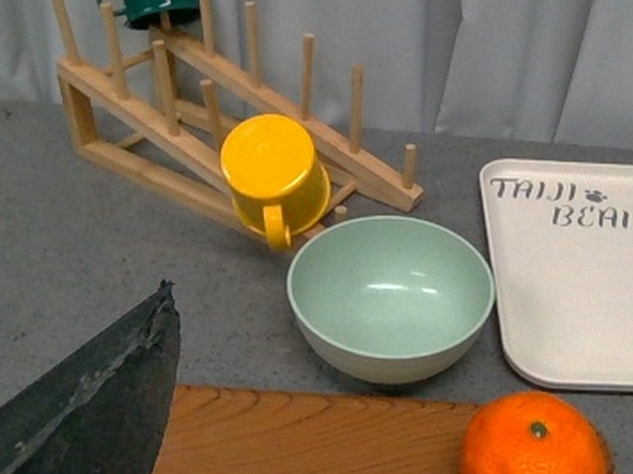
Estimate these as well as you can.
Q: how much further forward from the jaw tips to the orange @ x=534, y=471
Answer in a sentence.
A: The gripper's remaining advance to be level with the orange @ x=534, y=471 is 142 mm.
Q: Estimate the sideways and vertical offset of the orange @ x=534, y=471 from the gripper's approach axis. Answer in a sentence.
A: The sideways and vertical offset from the gripper's axis to the orange @ x=534, y=471 is 51 mm right and 214 mm down.
